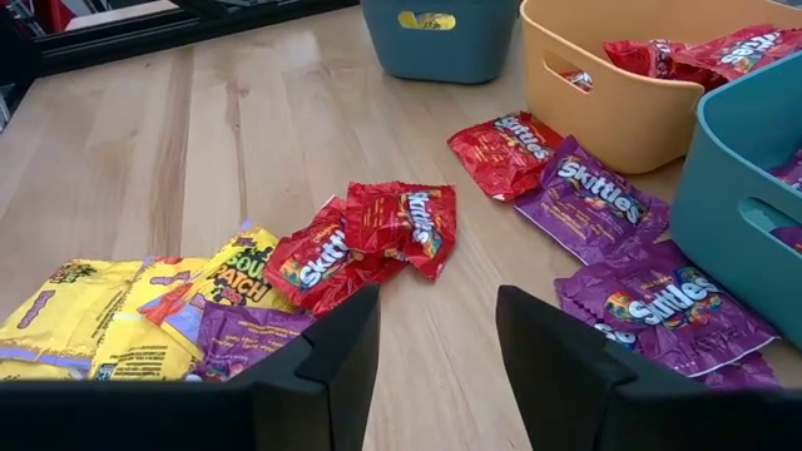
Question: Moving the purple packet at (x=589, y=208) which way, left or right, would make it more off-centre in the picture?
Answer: right

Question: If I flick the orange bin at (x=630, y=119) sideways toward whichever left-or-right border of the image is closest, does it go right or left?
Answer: right

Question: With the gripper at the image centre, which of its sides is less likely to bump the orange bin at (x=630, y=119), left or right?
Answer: left

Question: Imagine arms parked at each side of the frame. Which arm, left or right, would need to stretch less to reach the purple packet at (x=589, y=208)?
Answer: right

